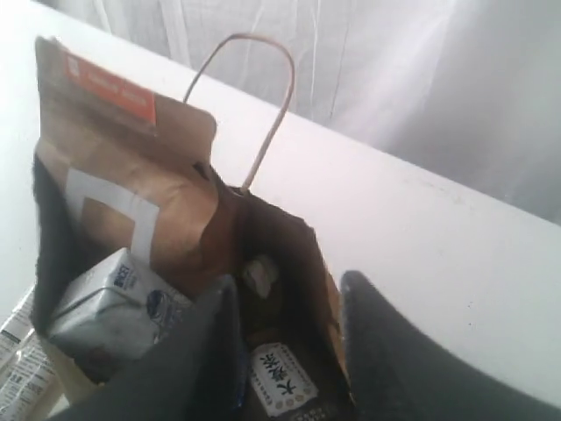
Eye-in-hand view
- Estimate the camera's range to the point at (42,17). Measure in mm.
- The point at (42,17) lies at roughly 949 millimeters from the camera.
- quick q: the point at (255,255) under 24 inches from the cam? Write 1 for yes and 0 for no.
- 1
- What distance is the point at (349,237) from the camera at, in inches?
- From where the picture was taken, the point at (349,237) is about 22.5 inches away.
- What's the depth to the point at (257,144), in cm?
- The distance between the lens and the point at (257,144) is 69.5 centimeters.
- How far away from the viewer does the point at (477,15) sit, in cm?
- In this image, the depth of the point at (477,15) is roughly 56.1 centimeters.
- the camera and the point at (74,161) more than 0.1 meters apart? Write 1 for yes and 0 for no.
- 1
